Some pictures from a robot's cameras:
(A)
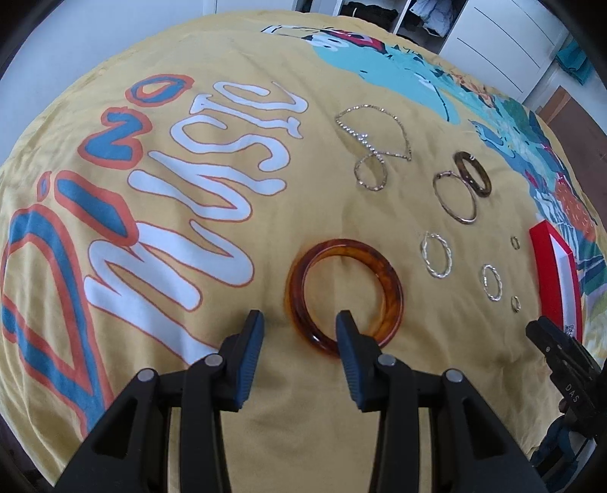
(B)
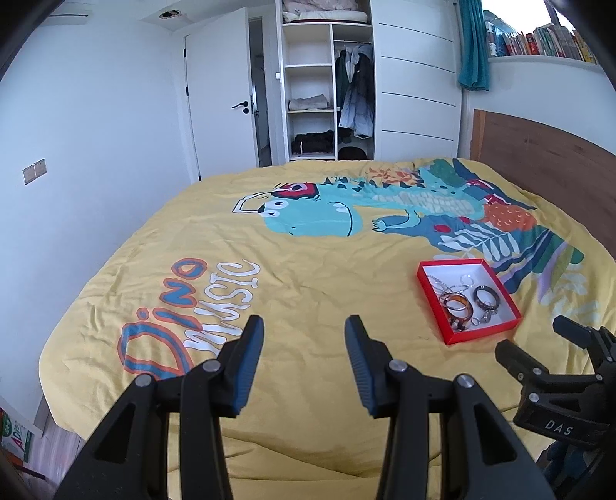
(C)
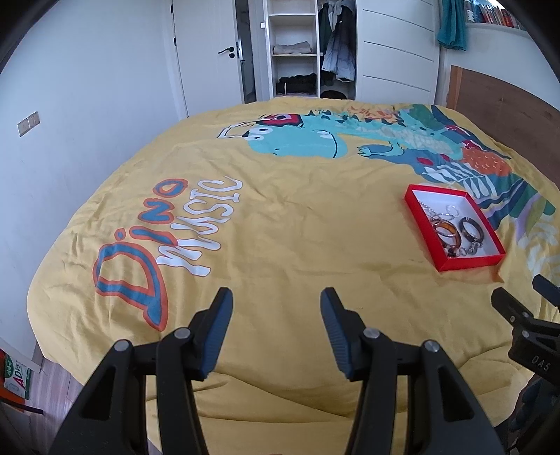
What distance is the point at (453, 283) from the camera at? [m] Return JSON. {"value_m": 0.263}
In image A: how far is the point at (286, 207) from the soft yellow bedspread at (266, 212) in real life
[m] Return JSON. {"value_m": 0.015}
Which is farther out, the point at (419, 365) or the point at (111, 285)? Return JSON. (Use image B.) {"value": "point at (111, 285)"}
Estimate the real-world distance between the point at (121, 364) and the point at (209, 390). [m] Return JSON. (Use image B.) {"value_m": 0.443}
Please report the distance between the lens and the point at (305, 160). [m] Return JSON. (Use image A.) {"value_m": 0.179}
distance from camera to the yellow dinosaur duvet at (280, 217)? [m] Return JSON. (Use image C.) {"value_m": 0.398}
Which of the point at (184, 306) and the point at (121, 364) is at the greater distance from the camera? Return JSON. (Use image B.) {"value": "point at (184, 306)"}
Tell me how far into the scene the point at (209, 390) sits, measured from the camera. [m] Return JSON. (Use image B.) {"value_m": 0.067}
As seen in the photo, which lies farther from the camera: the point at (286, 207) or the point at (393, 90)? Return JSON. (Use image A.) {"value": "point at (393, 90)"}
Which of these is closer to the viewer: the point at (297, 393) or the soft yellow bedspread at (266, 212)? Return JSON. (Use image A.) {"value": "point at (297, 393)"}
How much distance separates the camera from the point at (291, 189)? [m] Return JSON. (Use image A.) {"value_m": 0.162}
